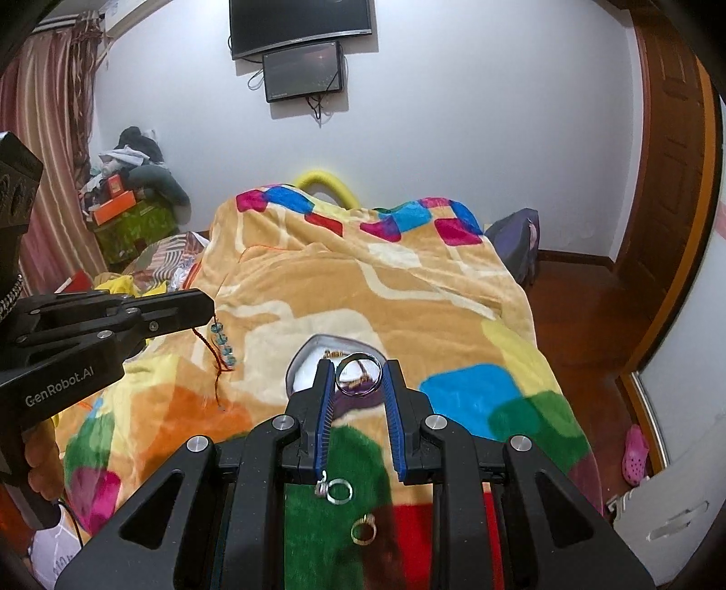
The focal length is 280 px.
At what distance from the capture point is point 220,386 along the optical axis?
274 mm

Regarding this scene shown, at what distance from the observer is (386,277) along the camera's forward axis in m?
0.418

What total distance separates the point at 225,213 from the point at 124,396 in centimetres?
60.3

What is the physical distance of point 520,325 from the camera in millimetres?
468

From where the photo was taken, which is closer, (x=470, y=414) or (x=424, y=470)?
(x=424, y=470)

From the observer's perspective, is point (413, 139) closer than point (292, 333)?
No

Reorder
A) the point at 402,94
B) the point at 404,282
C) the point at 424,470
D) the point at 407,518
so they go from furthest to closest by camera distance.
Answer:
the point at 402,94
the point at 404,282
the point at 407,518
the point at 424,470

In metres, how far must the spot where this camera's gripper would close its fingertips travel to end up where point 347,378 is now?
0.128

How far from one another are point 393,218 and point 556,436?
69.6 cm

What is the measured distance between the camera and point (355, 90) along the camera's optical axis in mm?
1109

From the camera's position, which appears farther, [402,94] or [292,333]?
[402,94]

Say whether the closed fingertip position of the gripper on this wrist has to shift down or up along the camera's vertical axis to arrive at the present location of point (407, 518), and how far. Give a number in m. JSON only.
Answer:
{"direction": "down", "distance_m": 0.125}

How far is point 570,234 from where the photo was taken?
139.1cm

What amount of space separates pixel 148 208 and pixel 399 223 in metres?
1.551

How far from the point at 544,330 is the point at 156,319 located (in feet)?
4.605

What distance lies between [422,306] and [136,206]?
171.6 cm

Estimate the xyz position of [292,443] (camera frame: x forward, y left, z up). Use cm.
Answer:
(7.4, 1.8, -4.2)

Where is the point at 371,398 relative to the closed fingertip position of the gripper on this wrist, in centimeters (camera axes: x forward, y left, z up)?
(12.3, -1.6, -5.5)

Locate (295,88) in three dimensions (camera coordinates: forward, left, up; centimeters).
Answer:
(105.8, 28.3, 103.4)

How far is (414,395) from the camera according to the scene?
3.60 inches

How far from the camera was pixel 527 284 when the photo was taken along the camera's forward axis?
1.314 m

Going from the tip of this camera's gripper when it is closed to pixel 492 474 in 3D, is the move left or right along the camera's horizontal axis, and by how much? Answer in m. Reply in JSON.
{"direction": "right", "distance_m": 0.037}

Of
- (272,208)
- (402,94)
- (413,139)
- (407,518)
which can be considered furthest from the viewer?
(413,139)

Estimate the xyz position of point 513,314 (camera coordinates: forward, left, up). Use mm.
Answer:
(478, -307, -26)

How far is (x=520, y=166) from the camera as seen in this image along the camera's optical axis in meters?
1.212

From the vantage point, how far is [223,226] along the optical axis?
68.6 cm

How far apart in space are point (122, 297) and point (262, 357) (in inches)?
8.42
